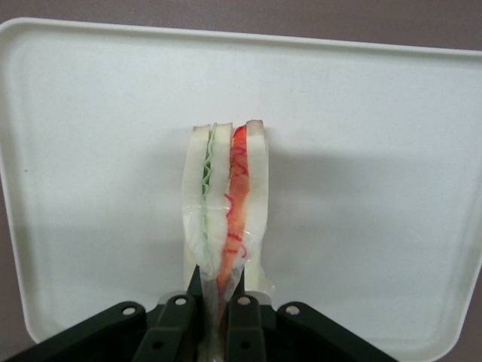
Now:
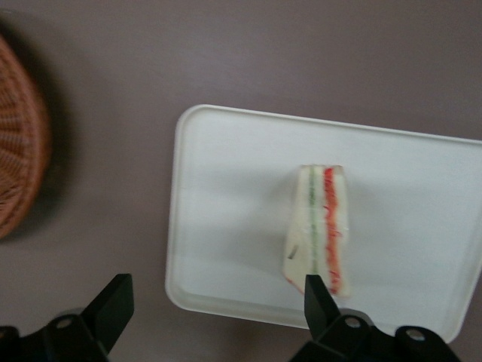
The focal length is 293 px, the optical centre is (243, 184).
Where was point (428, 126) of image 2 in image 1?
[402, 35]
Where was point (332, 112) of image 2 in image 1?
[247, 22]
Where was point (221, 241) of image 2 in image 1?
[102, 248]
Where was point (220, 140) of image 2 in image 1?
[69, 85]
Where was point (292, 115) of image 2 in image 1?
[182, 32]
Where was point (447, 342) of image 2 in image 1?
[443, 354]
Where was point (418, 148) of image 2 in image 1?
[389, 73]
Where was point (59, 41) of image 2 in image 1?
out of view
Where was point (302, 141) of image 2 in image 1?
[204, 75]
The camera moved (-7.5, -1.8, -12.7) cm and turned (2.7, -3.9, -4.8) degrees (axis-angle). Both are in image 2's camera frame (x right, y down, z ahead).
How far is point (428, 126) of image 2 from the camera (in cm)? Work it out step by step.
In image 1: (402, 35)
Lens distortion: small
Corrected for the turn = (402, 35) rotated by (-2.7, 3.9, 4.8) degrees = (437, 61)
Shift in y = 61 - 126 = -65 px
Pixels from centre = 61 - 184 = -123 px
Depth = (focal length * move down - pixels from centre * move ahead) / shift = (293 * (-1.8) - (-123) * (-12.7)) / (-65) = (-527.4 - 1562.1) / (-65) = -2089.5 / (-65) = 32.1 cm
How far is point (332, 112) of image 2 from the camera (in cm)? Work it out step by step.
In image 1: (247, 22)
Lens distortion: small
Corrected for the turn = (247, 22) rotated by (-2.7, 3.9, 4.8) degrees = (279, 41)
Shift in y = 41 - 112 = -71 px
Pixels from centre = 41 - 184 = -143 px
Depth = (focal length * move down - pixels from centre * move ahead) / shift = (293 * (-1.8) - (-143) * (-12.7)) / (-71) = (-527.4 - 1816.1) / (-71) = -2343.5 / (-71) = 33.0 cm
